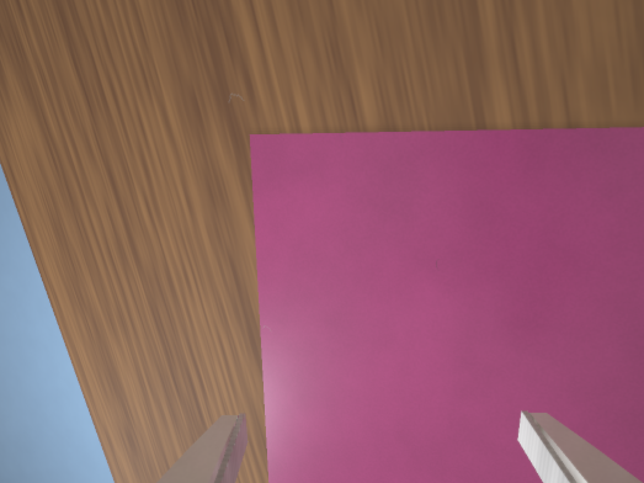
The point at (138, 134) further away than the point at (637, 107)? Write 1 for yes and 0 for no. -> 1
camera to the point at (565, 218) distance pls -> 11.1 cm.
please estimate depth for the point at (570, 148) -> 10.7 cm.
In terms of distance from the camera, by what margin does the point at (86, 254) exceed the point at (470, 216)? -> 7.1 cm.
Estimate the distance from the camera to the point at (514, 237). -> 11.7 cm.
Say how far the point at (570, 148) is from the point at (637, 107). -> 1.7 cm.
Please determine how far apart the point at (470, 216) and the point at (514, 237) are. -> 1.4 cm.
